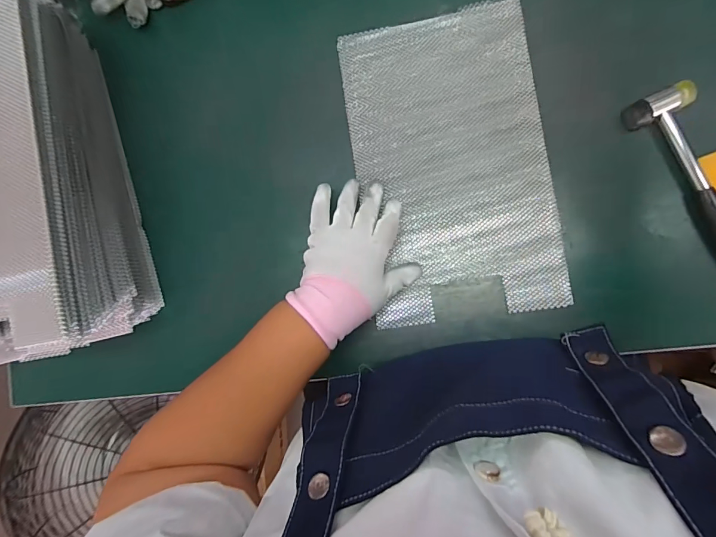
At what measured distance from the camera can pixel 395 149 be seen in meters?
0.433

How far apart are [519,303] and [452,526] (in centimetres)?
26.8

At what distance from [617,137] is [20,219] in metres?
0.815

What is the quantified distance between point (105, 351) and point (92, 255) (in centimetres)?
9.7

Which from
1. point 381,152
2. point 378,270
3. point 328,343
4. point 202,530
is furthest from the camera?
point 381,152

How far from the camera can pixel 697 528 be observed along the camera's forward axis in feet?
0.502

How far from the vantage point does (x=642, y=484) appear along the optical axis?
18.0cm

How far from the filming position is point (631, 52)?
1.454ft

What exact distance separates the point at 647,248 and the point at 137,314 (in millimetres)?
579

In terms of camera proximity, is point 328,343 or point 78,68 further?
point 78,68

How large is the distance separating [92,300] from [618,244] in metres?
0.580

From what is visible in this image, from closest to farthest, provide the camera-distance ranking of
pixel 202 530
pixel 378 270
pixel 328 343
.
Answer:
pixel 202 530
pixel 328 343
pixel 378 270

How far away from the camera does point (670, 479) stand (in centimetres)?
17.3

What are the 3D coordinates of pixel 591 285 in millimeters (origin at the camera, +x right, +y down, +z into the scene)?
(289, 21, 481)

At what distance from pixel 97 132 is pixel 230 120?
5.73 inches

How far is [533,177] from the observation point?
0.407 m

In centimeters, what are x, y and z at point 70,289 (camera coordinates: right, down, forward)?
(-26.6, 1.9, 36.9)

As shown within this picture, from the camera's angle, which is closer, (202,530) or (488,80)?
(202,530)

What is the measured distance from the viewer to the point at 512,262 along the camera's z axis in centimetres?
41.0

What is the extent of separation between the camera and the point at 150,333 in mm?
447

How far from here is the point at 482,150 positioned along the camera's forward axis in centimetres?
41.9

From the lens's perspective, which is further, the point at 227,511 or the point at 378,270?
the point at 378,270

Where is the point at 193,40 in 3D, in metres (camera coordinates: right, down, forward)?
(-0.191, -0.265, 0.462)
